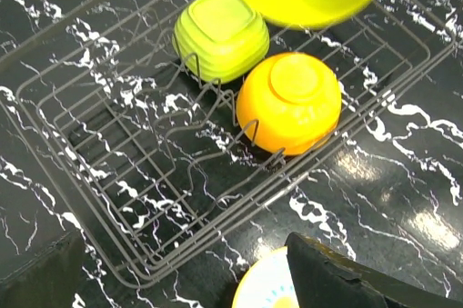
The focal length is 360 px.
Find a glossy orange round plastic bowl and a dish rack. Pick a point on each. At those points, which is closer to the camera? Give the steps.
Glossy orange round plastic bowl: at (289, 98), depth ≈ 33.2 cm
Dish rack: at (139, 144), depth ≈ 41.7 cm
Depths: 33.2 < 41.7
Answer: glossy orange round plastic bowl
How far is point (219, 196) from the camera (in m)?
0.392
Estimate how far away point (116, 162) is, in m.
0.413
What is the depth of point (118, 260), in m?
0.384
